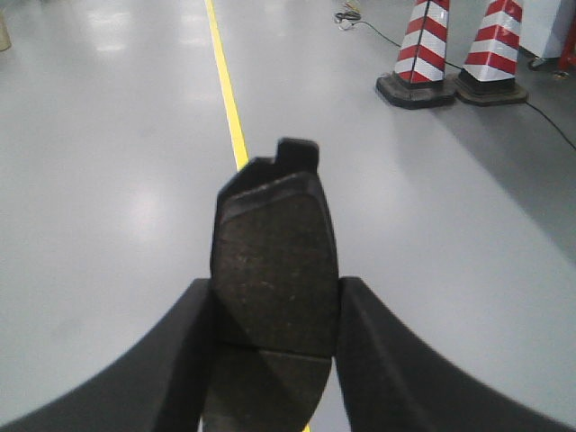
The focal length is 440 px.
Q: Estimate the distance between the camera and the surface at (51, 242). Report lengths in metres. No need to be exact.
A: Looks like 1.5 m.
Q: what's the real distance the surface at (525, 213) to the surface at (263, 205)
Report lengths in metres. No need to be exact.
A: About 1.8 m apart.
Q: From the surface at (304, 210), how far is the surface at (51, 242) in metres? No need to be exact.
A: Close to 1.6 m.
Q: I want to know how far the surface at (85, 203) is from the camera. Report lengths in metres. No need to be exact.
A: Looks like 1.7 m.
